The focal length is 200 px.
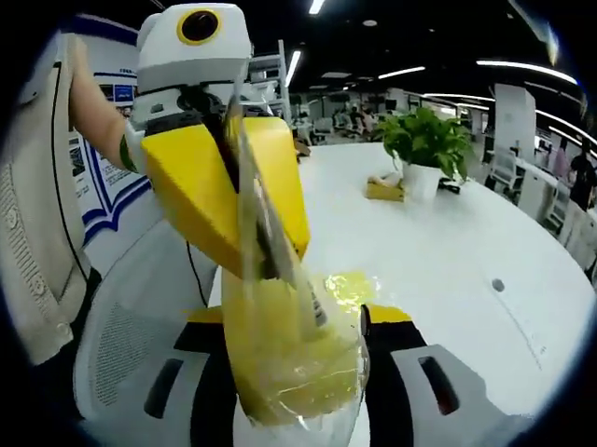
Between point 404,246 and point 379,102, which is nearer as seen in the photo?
point 404,246

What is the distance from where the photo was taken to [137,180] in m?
1.35

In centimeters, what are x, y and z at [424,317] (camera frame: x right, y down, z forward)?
(20.8, 16.2, 25.1)

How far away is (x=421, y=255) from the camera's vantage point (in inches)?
14.88

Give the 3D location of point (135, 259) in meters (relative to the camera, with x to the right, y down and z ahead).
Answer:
(-0.291, 0.069, 0.254)

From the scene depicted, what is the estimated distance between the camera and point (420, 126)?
47.7 centimetres

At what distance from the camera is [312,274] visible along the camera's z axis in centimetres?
38.0

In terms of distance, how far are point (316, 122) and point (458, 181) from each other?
5.21 meters

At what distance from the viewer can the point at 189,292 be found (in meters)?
0.33

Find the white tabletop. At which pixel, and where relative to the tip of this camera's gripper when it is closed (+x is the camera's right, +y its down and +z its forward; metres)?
[448,261], offset (0.322, 0.037, 0.217)

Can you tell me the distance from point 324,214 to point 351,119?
5.43 meters

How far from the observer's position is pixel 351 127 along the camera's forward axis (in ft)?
16.53

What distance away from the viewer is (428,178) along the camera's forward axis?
546 mm

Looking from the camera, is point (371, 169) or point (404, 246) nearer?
point (404, 246)

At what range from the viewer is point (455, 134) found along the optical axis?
1.421 ft

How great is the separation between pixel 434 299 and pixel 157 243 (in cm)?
52.8

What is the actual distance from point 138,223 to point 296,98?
5.39 metres

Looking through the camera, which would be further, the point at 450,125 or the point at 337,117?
the point at 337,117
